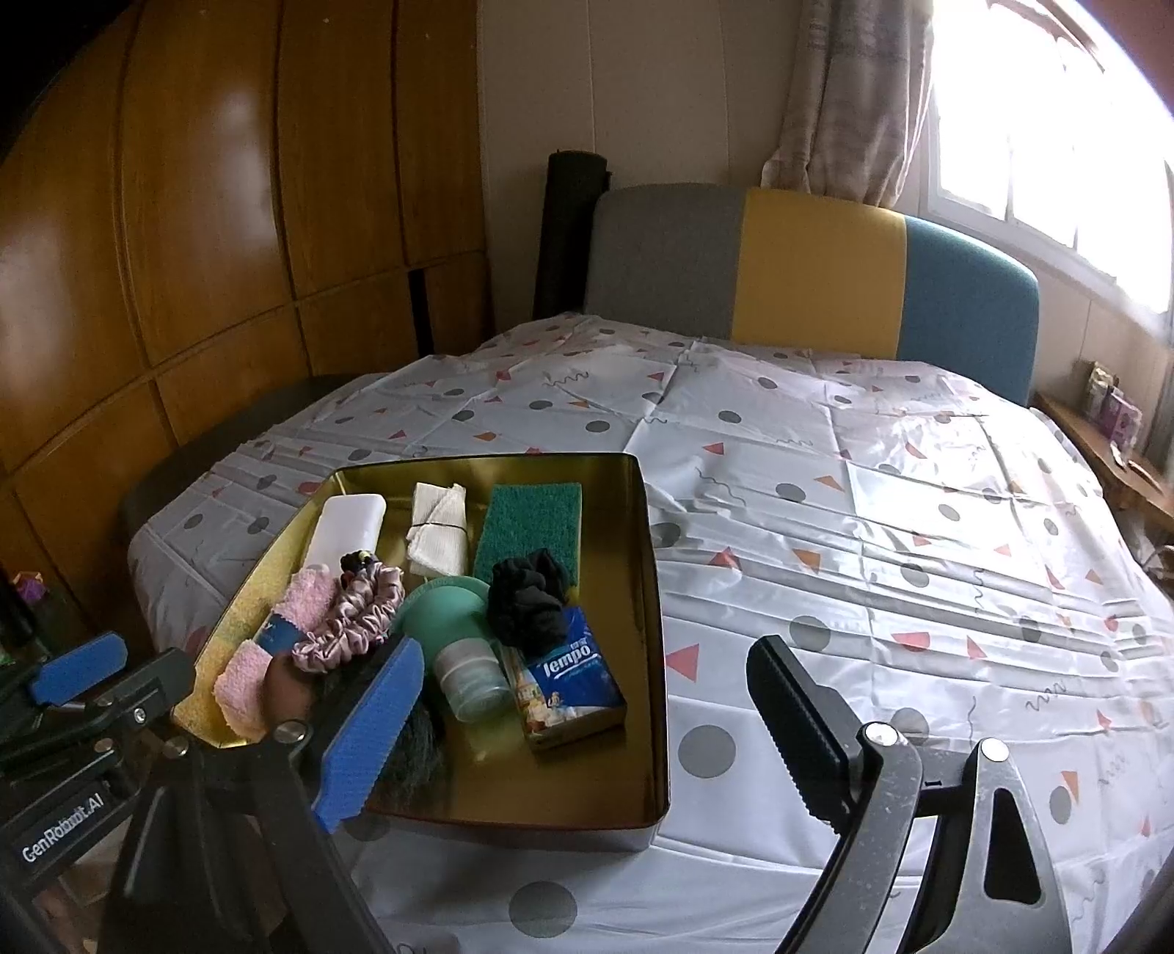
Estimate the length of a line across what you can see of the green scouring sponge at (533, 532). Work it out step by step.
Real span ≈ 6.9 cm
Edge pixels: (482, 530), (580, 534)
Span in pixels = √((580 − 482)² + (534 − 530)²) = 98 px
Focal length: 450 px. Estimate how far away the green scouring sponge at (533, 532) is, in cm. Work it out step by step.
Depth = focal length × real span / span in pixels = 450 × 6.9 / 98 = 31.7 cm
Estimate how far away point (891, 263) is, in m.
0.68
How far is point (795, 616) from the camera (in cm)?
28.2
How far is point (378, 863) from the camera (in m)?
0.16
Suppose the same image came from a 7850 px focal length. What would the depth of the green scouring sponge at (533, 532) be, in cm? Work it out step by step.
Depth = focal length × real span / span in pixels = 7850 × 6.9 / 98 = 552.7 cm
